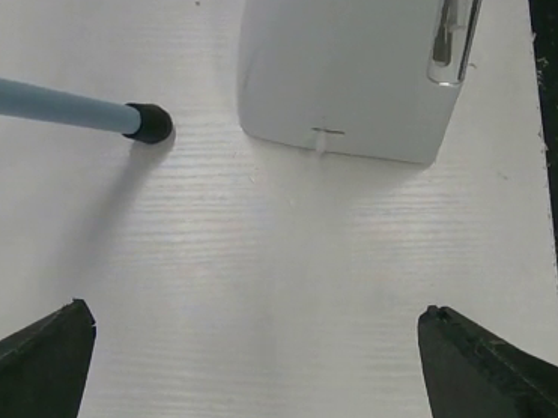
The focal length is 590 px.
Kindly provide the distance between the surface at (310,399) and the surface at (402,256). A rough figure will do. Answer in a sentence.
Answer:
From the surface at (310,399) to the surface at (402,256) it is 86 mm.
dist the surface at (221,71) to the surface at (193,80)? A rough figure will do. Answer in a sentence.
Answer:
The surface at (221,71) and the surface at (193,80) sit about 16 mm from each other.
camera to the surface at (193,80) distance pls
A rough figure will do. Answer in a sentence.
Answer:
From the lens, the surface at (193,80) is about 326 mm away.
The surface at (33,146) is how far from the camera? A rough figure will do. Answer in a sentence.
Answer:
The camera sees the surface at (33,146) at a depth of 312 mm.
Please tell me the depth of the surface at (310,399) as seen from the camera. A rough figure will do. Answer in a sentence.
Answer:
The estimated depth of the surface at (310,399) from the camera is 278 mm.
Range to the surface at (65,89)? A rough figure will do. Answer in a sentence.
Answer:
The camera sees the surface at (65,89) at a depth of 323 mm.
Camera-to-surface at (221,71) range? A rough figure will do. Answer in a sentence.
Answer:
The distance between the lens and the surface at (221,71) is 329 mm.
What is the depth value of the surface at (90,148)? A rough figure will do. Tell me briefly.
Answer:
The surface at (90,148) sits 313 mm from the camera.
